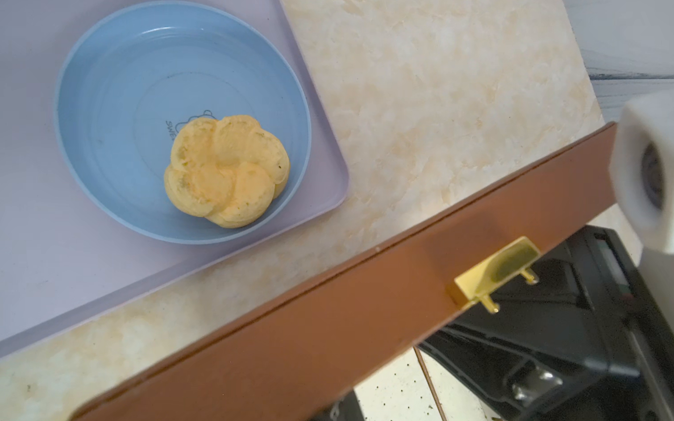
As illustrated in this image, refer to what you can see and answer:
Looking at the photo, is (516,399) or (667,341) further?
(516,399)

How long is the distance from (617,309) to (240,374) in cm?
14.1

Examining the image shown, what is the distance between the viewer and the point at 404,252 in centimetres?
9.8

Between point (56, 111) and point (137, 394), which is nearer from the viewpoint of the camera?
point (137, 394)

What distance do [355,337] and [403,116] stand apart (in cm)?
32.2

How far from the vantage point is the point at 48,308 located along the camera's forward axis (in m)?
0.212

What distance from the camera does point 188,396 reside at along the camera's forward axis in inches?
2.65

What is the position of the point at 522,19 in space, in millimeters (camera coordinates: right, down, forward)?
(275, -266, 475)

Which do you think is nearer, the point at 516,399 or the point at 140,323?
the point at 516,399

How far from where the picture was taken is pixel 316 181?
0.308 meters

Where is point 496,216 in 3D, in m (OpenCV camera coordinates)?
(0.056, 0.002, 0.110)

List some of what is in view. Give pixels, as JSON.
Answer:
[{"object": "jewelry chain", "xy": [333, 411]}]

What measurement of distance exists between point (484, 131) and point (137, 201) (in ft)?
1.336

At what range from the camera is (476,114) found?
1.345 feet

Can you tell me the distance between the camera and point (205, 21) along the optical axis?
0.268 metres

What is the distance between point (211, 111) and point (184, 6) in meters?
0.081

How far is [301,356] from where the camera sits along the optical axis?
77 millimetres

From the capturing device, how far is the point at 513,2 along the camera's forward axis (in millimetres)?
473
